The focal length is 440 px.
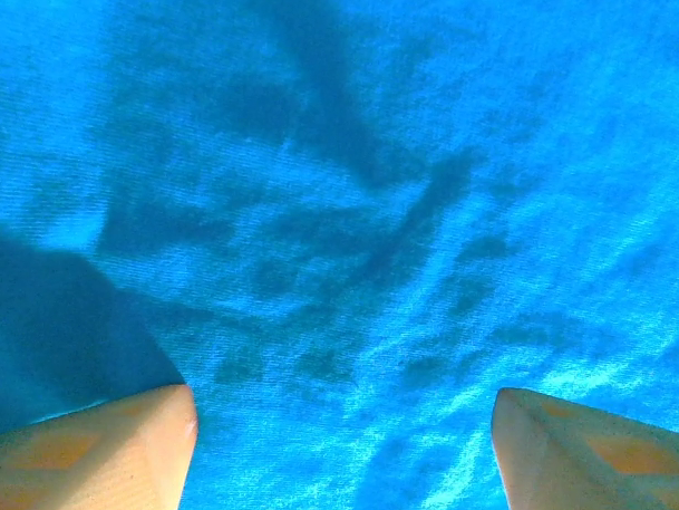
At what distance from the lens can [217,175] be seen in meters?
0.08

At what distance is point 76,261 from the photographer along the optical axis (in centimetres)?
8.1

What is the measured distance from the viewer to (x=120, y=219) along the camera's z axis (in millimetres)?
81

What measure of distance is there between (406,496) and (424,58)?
0.10 meters

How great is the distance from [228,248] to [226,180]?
1.3 centimetres

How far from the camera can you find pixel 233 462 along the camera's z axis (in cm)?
9.9

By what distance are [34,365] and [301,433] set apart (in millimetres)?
57

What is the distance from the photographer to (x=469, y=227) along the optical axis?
95 millimetres

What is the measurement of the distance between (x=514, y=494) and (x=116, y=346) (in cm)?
8.4

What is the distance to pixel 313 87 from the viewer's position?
0.08m

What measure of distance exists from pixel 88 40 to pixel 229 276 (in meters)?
0.05

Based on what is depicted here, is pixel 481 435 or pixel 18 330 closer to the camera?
pixel 18 330

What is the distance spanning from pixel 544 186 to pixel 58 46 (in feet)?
0.32

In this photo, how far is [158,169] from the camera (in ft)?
0.26

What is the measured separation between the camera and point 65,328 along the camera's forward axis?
0.275 feet

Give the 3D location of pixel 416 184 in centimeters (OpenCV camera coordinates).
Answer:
(1.6, -1.5, 9.1)

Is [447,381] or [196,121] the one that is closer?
[196,121]

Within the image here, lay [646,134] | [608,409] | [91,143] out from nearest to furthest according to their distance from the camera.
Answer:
[91,143] < [646,134] < [608,409]

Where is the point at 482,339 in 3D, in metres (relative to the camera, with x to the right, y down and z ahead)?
(0.034, 0.020, 0.104)

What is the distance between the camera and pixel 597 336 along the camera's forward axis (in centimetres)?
11.1

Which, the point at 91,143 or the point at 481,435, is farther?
the point at 481,435

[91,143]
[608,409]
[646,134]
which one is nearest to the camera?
[91,143]

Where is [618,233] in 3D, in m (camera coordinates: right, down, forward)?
(0.067, -0.005, 0.104)
